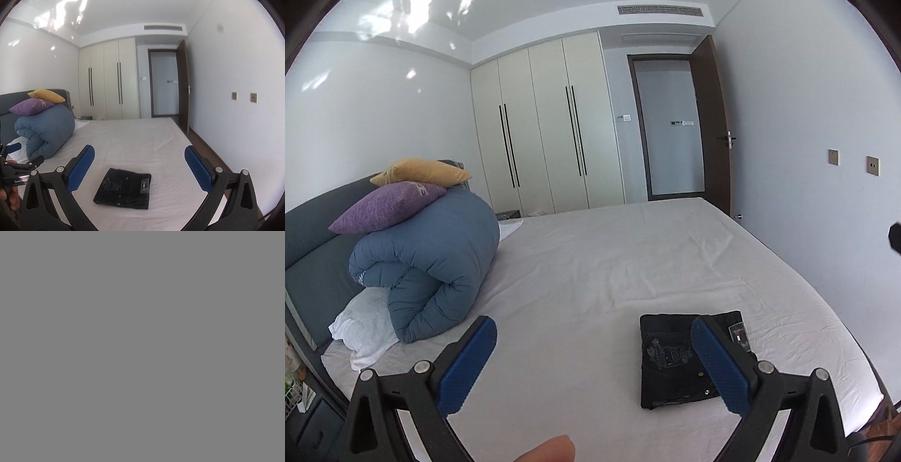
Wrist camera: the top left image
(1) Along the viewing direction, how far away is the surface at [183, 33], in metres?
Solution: 2.08 metres, roughly.
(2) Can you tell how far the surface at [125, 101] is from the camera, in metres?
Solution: Approximately 2.79 metres.
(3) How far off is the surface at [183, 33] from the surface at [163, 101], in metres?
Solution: Close to 2.19 metres.
